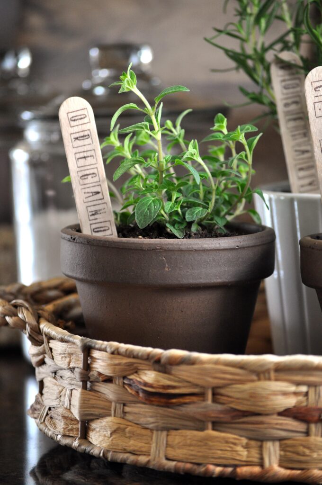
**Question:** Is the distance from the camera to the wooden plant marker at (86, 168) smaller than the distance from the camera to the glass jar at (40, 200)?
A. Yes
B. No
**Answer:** A. Yes

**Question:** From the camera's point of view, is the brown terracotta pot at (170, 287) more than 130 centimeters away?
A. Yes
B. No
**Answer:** B. No

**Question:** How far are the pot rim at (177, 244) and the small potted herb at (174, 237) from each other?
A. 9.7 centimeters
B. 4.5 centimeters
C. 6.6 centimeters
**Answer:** B. 4.5 centimeters

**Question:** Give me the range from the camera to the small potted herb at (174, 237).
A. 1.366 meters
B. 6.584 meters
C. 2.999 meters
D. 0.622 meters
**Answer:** D. 0.622 meters

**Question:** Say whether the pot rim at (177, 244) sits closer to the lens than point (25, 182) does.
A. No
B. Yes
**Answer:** B. Yes

